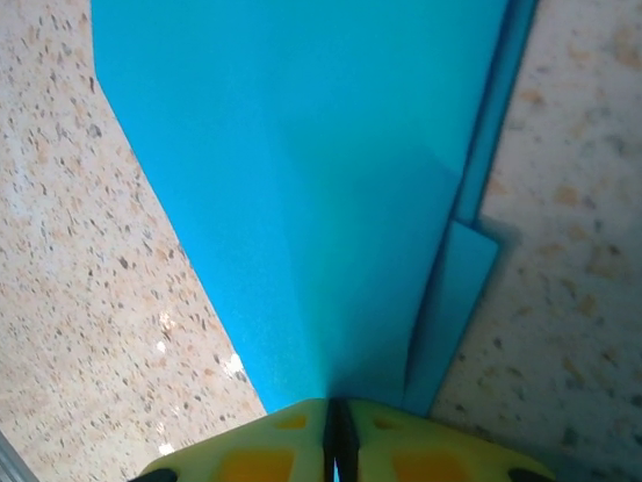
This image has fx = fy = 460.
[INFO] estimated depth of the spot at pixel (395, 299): 0.075 meters
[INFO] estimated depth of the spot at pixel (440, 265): 0.069 meters
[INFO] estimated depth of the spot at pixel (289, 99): 0.077 meters
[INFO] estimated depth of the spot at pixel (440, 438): 0.069 meters
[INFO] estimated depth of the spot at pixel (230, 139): 0.089 meters
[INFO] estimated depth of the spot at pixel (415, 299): 0.073 meters
